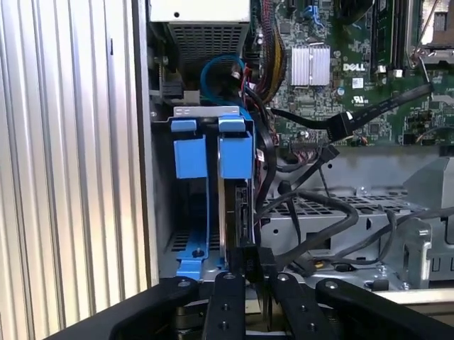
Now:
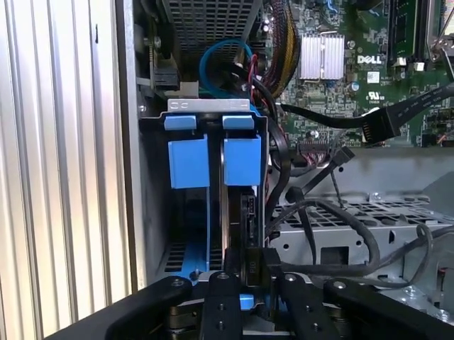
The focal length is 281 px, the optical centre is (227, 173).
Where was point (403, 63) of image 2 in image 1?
[383, 70]
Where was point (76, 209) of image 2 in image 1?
[94, 201]
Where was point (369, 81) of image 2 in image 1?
[354, 86]
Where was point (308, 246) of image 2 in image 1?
[295, 231]
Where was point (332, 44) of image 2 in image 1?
[319, 54]
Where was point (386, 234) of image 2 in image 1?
[364, 222]
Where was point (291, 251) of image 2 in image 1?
[280, 235]
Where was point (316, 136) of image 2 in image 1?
[306, 136]
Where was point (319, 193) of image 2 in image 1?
[311, 187]
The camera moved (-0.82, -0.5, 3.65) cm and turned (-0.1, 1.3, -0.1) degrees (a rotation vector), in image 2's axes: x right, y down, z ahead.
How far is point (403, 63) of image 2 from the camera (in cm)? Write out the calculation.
Same point in image 1: (383, 70)
Lens distortion: small
Corrected for the turn = (383, 70) rotated by (0.1, -1.3, 0.1) degrees = (375, 71)
Parallax in x = 375 − 403 = -28 px
Pixels from centre = 375 − 227 = 148 px
Depth = (focal length × move right − pixels from centre × move ahead) / parallax = (281 × (-0.82) − 148 × 3.65) / (-28) = (-230.42 − 540.2) / (-28) = -770.62 / (-28) = 27.5 cm
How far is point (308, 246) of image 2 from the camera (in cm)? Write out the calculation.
Same point in image 1: (295, 231)
Lens distortion: small
Corrected for the turn = (295, 231) rotated by (0.1, -1.3, 0.1) degrees = (288, 230)
Parallax in x = 288 − 308 = -20 px
Pixels from centre = 288 − 227 = 61 px
Depth = (focal length × move right − pixels from centre × move ahead) / parallax = (281 × (-0.82) − 61 × 3.65) / (-20) = (-230.42 − 222.65) / (-20) = -453.07 / (-20) = 22.7 cm
